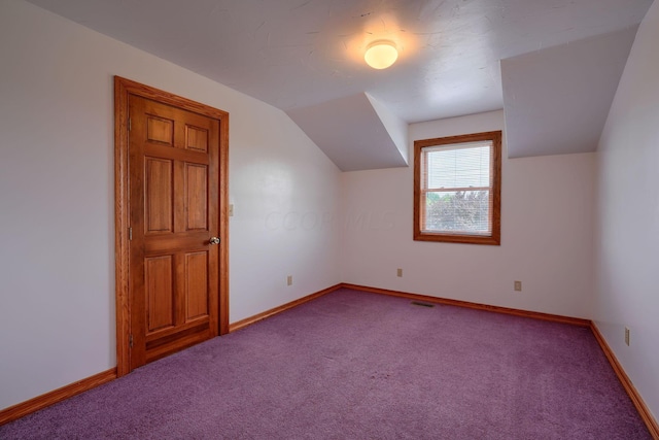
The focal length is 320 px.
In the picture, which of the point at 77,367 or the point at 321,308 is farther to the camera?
the point at 321,308

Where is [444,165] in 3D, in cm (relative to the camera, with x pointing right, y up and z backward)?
(154, 73, -425)

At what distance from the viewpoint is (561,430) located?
1.78 metres

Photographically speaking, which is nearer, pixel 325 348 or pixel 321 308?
pixel 325 348

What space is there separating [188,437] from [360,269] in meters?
3.47

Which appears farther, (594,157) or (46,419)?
(594,157)

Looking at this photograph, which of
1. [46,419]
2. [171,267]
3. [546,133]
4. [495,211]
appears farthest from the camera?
[495,211]

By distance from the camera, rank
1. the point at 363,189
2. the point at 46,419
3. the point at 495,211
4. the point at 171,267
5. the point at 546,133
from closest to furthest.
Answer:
the point at 46,419 → the point at 171,267 → the point at 546,133 → the point at 495,211 → the point at 363,189

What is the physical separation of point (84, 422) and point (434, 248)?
151 inches

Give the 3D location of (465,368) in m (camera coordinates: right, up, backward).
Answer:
(1.07, -1.16, -2.48)

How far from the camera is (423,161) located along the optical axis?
438 centimetres

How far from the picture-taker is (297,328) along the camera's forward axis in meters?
3.32

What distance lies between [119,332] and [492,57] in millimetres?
3552

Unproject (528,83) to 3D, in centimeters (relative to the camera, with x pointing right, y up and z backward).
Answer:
(172, 117, -273)

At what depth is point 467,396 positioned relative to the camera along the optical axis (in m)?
2.10

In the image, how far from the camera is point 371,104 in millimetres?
3436

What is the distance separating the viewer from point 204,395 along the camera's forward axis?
2109 millimetres

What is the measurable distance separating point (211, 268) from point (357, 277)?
254 centimetres

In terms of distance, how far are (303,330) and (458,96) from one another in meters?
2.95

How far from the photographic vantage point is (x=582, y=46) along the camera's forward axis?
7.52 ft

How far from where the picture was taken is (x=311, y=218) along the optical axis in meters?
4.39

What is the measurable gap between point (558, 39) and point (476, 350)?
8.23ft

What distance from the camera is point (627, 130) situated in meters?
2.25
